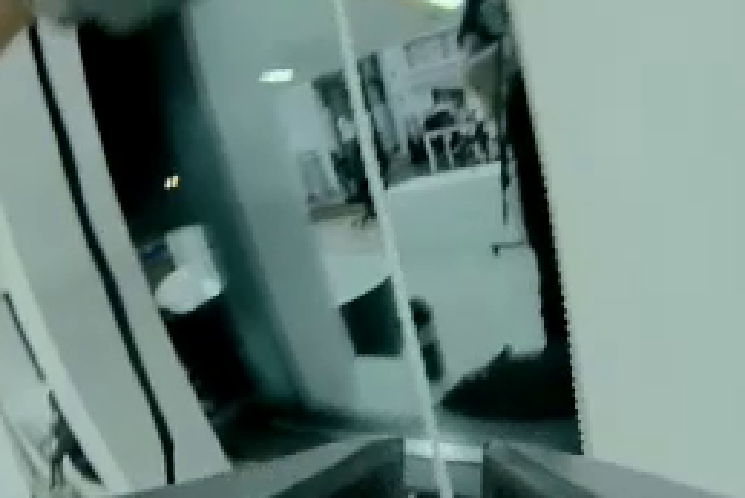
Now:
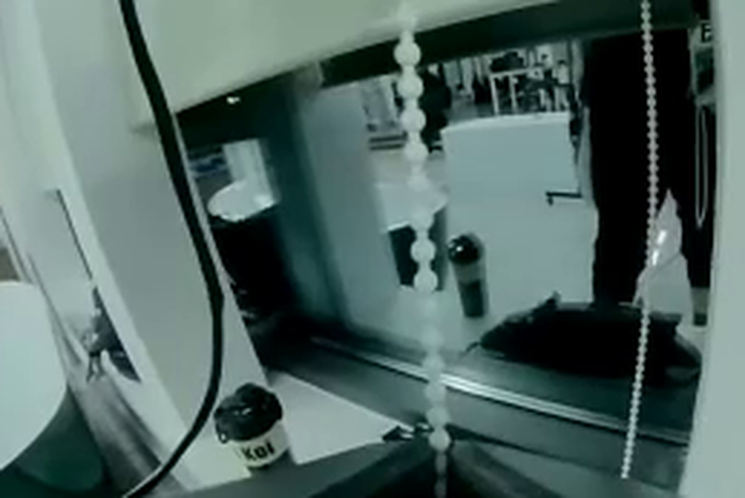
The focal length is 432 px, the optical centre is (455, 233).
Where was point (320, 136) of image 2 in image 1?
[261, 212]
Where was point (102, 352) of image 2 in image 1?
[63, 458]
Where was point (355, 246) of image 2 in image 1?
[306, 322]
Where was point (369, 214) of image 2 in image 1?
[317, 288]
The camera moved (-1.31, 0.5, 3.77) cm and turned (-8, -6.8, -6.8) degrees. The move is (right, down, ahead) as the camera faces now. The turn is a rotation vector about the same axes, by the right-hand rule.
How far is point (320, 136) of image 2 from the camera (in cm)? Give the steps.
Same point in image 1: (261, 212)
Lens distortion: too large to triangulate
Depth by eye ≈ 88.1 cm
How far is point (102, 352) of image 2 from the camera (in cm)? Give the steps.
Same point in image 1: (63, 458)
Lens distortion: too large to triangulate
Depth by eye ≈ 89.3 cm
